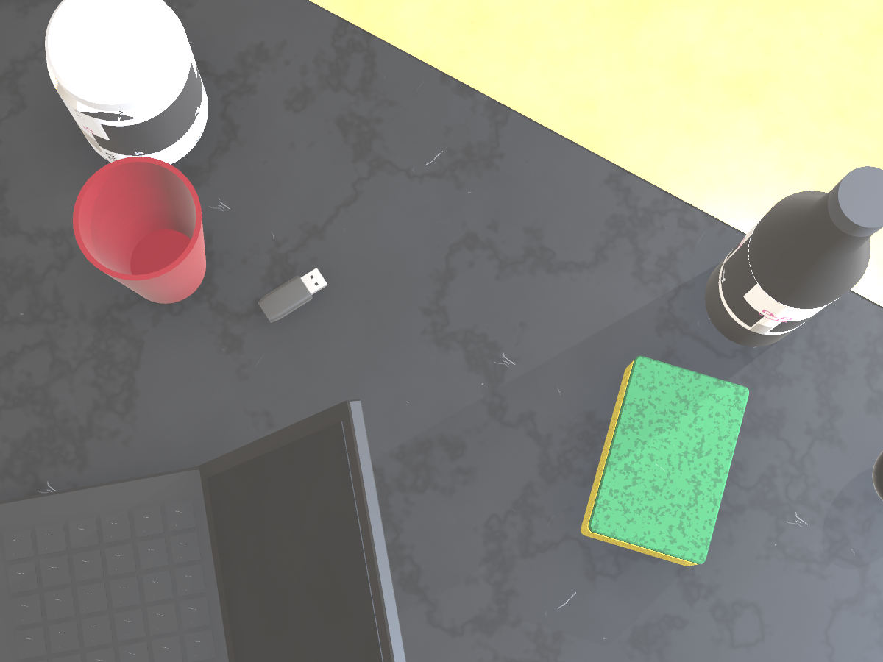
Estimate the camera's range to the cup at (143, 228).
The camera is 0.917m from the cup at (143, 228).

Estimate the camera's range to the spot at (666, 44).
The camera is 1.614m from the spot at (666, 44).

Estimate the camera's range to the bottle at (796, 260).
The camera is 0.777m from the bottle at (796, 260).

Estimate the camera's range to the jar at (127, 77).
The camera is 0.825m from the jar at (127, 77).

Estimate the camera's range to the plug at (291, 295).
The camera is 0.919m from the plug at (291, 295).

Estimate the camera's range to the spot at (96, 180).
The camera is 0.826m from the spot at (96, 180).

